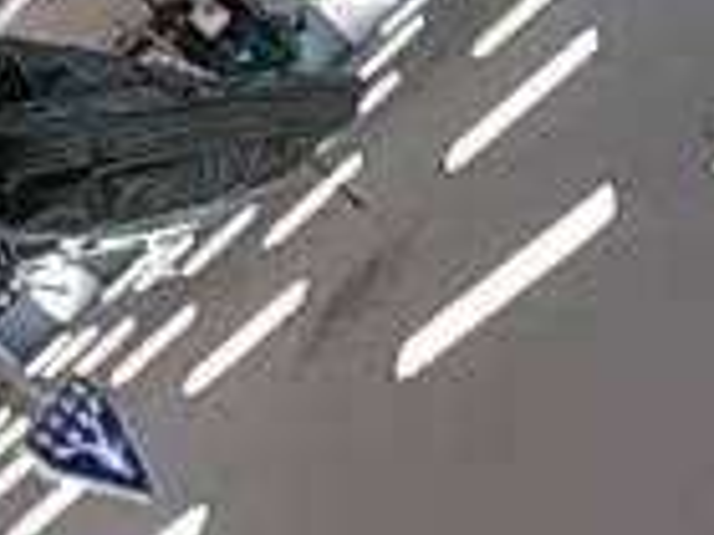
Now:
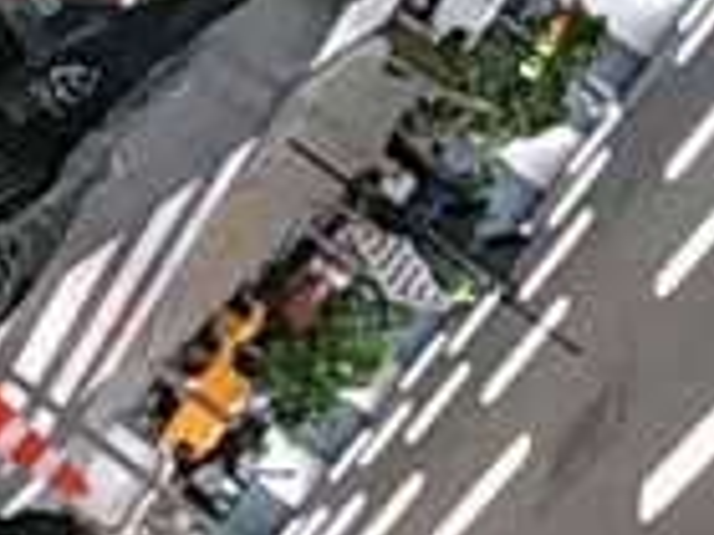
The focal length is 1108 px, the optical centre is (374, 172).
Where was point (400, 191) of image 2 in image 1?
[211, 24]
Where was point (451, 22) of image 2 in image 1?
out of view
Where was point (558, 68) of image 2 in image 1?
out of view
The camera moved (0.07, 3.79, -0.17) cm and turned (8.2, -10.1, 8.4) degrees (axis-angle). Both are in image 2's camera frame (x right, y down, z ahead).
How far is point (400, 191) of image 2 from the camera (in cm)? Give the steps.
Match in image 1: (211, 24)
Lens distortion: small
Corrected for the turn = (211, 24) rotated by (-8.2, 10.1, -8.4) degrees = (400, 195)
Shift in y = 195 - 191 = 4 px, too small to triangulate
Depth by eye ≈ 872.1 cm
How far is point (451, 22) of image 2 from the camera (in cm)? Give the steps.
Match in image 1: out of view, so can't triangulate
Depth by eye ≈ 771.5 cm
